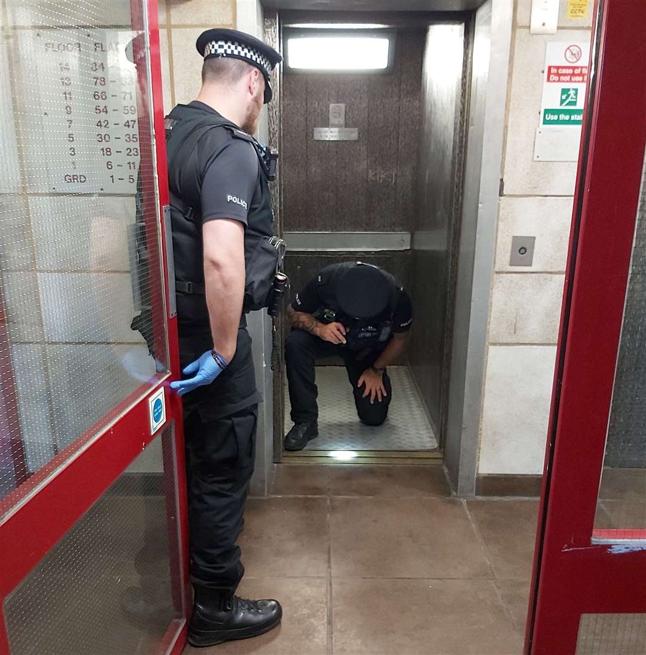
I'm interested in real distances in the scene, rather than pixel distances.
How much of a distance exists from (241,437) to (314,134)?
2847 millimetres

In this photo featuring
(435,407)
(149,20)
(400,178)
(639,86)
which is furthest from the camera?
(400,178)

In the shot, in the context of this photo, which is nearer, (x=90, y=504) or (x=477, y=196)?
(x=90, y=504)

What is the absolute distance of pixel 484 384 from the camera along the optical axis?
7.49 ft

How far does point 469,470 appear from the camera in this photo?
7.81ft

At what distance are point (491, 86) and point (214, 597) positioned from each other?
1.95 metres

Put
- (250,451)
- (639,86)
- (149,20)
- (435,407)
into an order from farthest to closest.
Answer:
(435,407) → (250,451) → (149,20) → (639,86)

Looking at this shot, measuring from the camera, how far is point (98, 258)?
3.77ft

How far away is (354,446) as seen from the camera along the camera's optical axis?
2865mm

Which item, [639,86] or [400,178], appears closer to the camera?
[639,86]

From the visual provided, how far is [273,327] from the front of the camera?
7.57ft

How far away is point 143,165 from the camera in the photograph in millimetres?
1232

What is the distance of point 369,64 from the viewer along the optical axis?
372 centimetres

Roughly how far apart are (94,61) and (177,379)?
2.48 ft

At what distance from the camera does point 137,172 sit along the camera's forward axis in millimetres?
1245

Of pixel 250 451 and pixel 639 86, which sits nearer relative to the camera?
pixel 639 86

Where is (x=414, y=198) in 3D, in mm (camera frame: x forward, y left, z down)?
(3910, -654, -922)

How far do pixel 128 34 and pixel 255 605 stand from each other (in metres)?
1.62

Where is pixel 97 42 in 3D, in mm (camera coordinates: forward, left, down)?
(1080, 443, -561)

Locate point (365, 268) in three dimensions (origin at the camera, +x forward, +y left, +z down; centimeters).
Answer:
(304, -24, -33)

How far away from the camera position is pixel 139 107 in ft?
3.92

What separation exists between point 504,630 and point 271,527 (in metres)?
0.94

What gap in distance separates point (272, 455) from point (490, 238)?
134 cm
